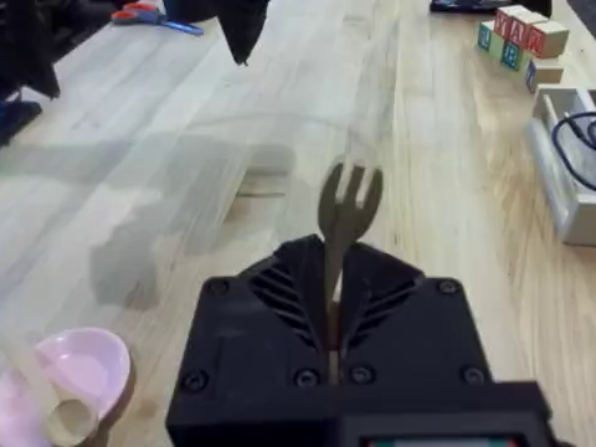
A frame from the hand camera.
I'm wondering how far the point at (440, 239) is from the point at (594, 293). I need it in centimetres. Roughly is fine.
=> 11 cm
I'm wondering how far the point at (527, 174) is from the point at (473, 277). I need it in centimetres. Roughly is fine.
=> 14 cm
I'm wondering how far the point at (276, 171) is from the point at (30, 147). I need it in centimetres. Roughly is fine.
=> 28 cm
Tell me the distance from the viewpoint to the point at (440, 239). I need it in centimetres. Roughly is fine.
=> 35 cm
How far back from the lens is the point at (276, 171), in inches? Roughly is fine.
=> 17 in
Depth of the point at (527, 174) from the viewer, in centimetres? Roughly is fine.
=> 40 cm
